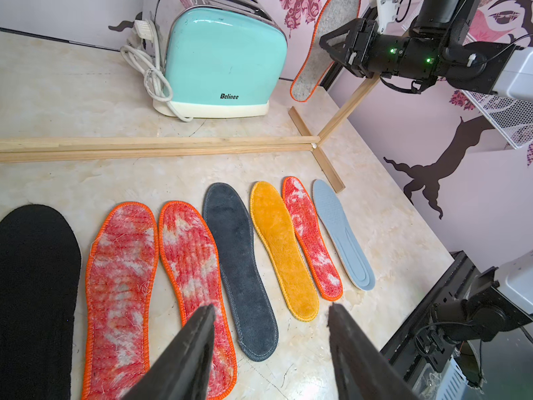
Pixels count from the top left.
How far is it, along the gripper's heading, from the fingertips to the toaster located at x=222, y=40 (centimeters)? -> 38 cm
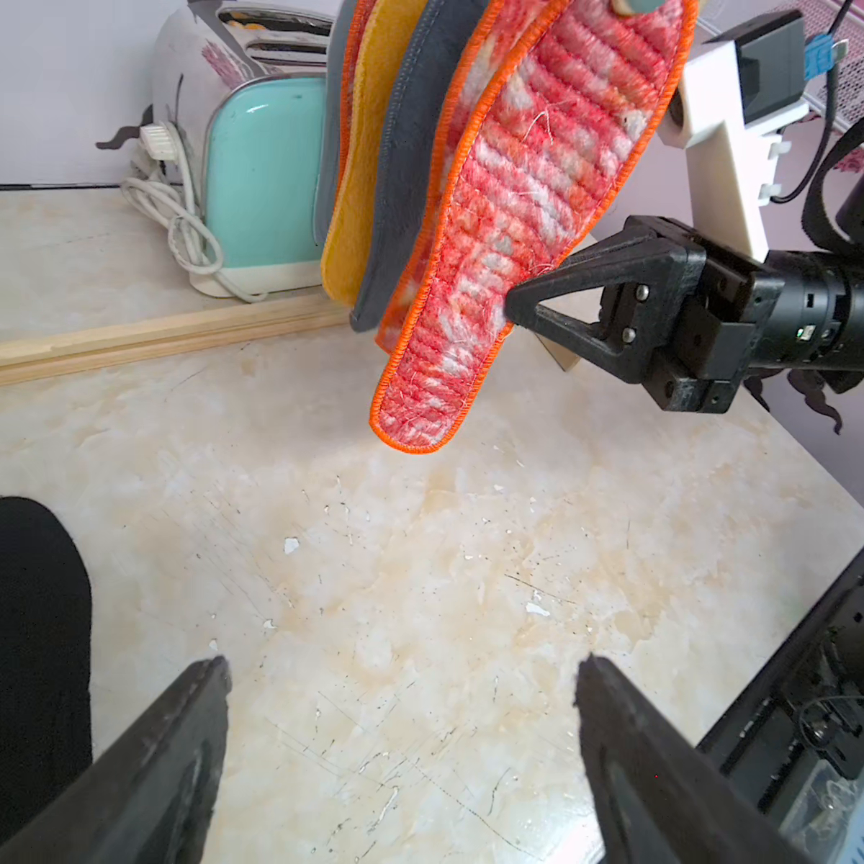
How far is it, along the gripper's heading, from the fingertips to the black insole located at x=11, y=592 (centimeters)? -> 15 cm
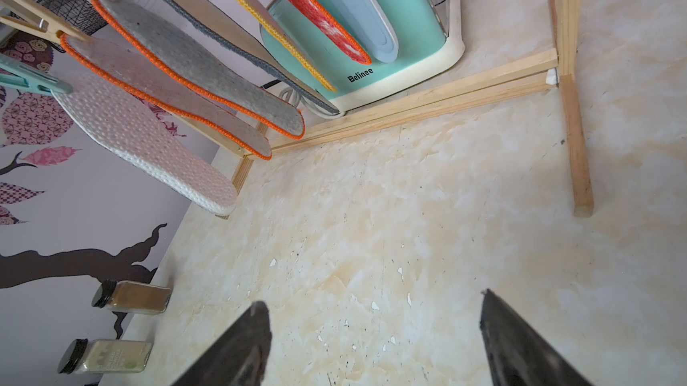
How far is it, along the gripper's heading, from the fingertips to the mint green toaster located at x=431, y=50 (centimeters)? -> 32 cm
